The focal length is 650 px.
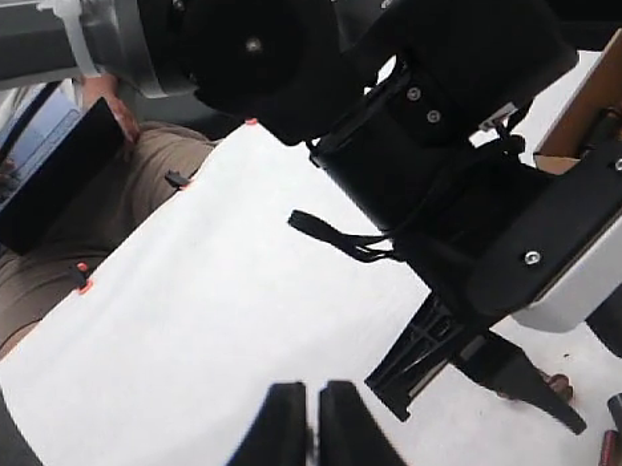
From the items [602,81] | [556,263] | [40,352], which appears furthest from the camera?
[40,352]

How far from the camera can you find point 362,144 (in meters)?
0.254

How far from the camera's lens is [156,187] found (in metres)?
1.180

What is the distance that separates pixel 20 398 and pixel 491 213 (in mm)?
581

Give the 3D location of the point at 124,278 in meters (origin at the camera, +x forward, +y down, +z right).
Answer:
(0.734, 0.051, -0.210)

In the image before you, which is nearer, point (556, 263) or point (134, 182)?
point (556, 263)

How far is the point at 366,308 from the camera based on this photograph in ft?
1.763

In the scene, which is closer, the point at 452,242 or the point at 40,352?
the point at 452,242

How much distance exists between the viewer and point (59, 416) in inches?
24.51

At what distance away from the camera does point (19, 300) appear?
1.071m

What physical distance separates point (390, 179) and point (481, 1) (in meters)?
0.072

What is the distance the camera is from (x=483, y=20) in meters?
0.225

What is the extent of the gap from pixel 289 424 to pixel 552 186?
17.4 centimetres

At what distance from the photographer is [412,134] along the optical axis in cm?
25.1

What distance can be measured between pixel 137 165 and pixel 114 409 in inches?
27.90

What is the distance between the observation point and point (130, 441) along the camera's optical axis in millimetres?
556

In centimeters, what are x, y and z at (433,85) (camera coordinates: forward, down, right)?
(23.9, -5.4, 4.5)

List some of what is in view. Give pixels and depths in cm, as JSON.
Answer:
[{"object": "tablet", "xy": [48, 166], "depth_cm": 110.1}, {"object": "cardboard box", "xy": [618, 67], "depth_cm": 54.5}]
